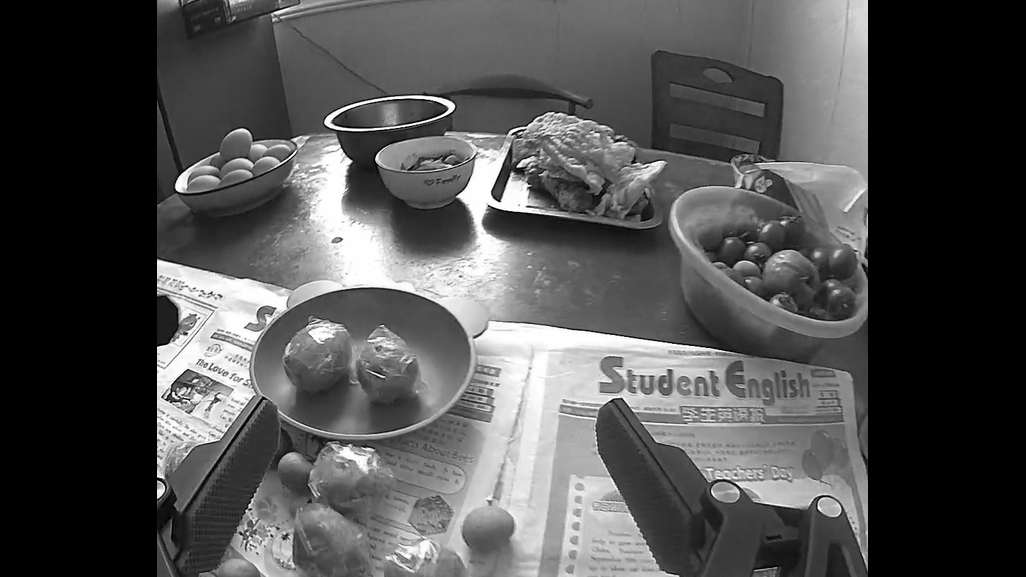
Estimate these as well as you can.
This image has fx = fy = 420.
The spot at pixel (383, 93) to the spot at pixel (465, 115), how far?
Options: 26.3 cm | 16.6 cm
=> 26.3 cm
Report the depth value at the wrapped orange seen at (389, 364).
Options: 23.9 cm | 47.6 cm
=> 23.9 cm
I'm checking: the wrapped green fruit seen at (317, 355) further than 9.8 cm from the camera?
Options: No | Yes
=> Yes
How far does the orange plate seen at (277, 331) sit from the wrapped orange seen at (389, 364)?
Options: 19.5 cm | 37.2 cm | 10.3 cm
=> 10.3 cm
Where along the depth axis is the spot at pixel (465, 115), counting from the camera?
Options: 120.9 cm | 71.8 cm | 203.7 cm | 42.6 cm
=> 120.9 cm
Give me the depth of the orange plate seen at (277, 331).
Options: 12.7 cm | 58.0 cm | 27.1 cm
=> 27.1 cm
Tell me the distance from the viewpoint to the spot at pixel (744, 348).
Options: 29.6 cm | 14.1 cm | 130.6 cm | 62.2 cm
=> 29.6 cm
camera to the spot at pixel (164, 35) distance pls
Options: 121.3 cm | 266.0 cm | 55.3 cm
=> 55.3 cm
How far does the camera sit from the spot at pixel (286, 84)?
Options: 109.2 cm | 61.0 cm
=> 109.2 cm
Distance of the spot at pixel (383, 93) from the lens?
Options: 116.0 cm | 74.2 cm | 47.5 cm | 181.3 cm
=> 116.0 cm
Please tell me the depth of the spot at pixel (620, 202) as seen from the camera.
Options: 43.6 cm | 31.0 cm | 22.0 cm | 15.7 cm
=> 43.6 cm
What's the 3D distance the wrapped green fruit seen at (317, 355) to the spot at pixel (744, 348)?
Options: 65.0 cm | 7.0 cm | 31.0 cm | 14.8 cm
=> 31.0 cm
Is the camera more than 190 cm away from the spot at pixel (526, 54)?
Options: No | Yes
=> No
